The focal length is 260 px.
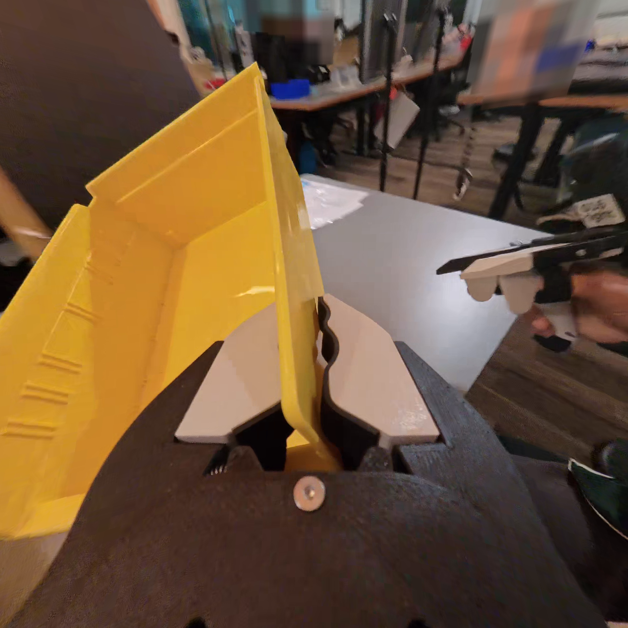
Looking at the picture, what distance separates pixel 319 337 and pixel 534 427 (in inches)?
47.89

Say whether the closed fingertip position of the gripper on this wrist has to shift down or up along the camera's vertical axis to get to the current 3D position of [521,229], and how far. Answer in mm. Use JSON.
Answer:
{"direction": "up", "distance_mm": 170}

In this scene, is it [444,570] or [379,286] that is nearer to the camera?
[444,570]

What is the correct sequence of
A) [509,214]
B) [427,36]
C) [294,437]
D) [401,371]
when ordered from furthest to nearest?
[509,214]
[427,36]
[294,437]
[401,371]

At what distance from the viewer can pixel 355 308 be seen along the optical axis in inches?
17.93

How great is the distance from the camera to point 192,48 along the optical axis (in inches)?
163.73

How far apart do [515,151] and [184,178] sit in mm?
1754

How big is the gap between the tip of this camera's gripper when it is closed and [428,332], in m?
0.316

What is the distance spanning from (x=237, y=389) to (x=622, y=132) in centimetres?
205.2

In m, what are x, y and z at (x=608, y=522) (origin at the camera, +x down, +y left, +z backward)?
(0.227, -0.322, -0.287)

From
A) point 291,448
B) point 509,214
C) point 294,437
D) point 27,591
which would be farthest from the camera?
point 509,214

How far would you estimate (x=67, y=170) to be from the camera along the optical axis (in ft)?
1.169

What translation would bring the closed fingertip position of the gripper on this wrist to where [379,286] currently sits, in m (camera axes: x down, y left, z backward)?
(-0.041, -0.123, -0.342)

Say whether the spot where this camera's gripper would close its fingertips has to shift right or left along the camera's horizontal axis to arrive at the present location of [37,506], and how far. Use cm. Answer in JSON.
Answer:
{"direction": "left", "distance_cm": 17.0}

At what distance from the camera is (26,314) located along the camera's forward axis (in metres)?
0.190

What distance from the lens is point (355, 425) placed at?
6.7cm

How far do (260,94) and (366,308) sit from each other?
1.074ft

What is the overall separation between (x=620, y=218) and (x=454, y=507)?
348mm

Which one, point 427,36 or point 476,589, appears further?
point 427,36

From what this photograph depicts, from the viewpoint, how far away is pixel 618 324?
9.96 inches

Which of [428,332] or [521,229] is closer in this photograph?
[428,332]

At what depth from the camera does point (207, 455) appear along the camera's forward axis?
0.060m

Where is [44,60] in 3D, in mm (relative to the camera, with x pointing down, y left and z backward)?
(-329, 350, -342)

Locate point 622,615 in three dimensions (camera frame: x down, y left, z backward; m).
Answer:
(0.278, -0.285, -0.243)

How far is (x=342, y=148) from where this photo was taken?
345.1 cm

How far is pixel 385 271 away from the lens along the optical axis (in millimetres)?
516

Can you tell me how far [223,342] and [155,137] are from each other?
10.22 inches
